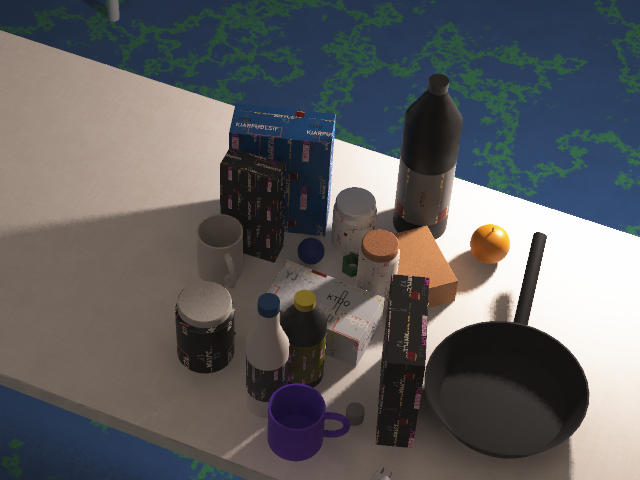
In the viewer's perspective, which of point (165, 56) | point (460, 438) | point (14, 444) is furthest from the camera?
point (165, 56)

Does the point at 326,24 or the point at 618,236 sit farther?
the point at 326,24

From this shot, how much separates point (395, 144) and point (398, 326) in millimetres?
1453

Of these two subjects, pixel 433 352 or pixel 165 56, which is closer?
pixel 433 352

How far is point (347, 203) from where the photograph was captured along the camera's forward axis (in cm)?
234.6

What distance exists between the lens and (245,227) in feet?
7.71

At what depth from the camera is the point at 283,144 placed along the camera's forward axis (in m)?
2.28

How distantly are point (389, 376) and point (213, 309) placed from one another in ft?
0.94

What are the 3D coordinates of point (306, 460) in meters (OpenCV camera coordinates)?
(-0.019, 0.313, 2.145)

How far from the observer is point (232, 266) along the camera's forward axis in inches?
89.86

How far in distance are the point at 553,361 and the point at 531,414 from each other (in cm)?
9.5

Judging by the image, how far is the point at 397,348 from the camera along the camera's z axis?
2.04m

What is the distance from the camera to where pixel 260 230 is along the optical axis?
7.679ft

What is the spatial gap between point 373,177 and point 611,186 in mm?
1059

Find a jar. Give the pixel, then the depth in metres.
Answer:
[352, 219], 2.336 metres

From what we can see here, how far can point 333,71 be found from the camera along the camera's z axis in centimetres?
363.0

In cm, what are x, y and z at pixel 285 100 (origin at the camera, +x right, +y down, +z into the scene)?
(-8.1, -32.8, 355.6)

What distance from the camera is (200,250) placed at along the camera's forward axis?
230.9 centimetres

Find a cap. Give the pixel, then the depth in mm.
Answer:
[355,413], 2175 mm
